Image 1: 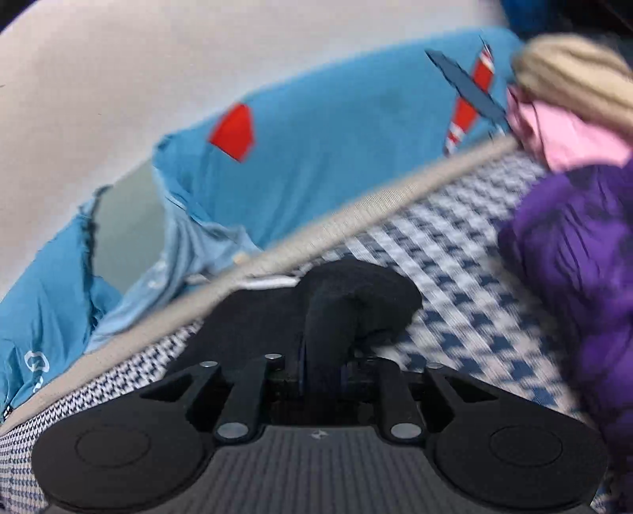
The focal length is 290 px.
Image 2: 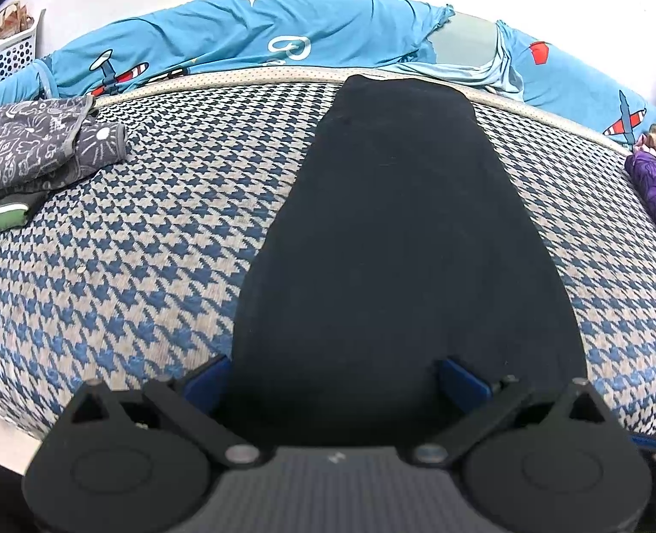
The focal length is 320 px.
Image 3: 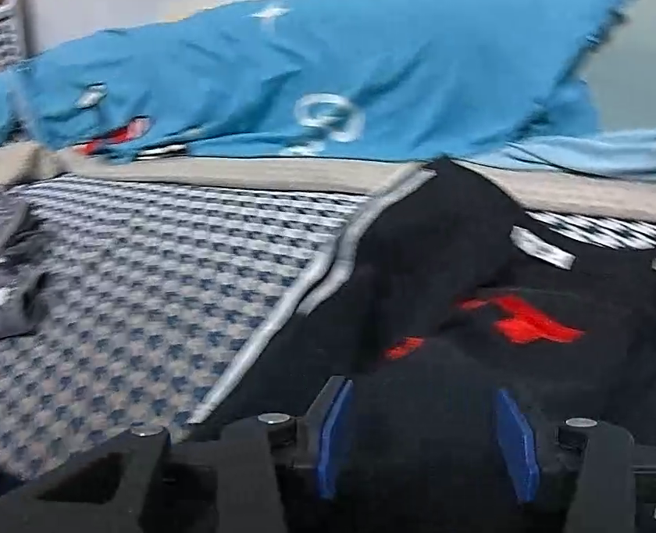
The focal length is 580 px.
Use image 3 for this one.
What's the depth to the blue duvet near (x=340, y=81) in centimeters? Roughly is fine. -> 52
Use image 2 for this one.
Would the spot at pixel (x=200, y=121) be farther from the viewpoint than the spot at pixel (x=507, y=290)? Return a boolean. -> True
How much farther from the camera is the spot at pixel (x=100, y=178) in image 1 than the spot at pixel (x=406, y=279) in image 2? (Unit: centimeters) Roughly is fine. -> 14
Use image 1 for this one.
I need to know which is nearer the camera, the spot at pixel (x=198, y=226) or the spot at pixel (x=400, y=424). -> spot at pixel (x=400, y=424)
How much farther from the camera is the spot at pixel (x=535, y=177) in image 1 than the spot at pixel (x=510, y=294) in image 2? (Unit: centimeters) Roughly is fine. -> 6
